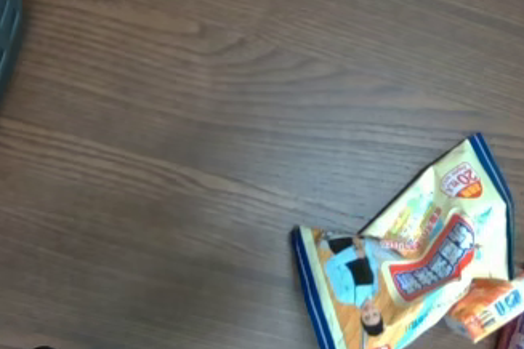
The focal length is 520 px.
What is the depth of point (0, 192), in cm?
41.6
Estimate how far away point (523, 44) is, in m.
0.499
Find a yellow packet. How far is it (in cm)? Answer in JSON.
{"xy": [385, 276], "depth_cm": 41.9}
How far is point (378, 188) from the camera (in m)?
0.470
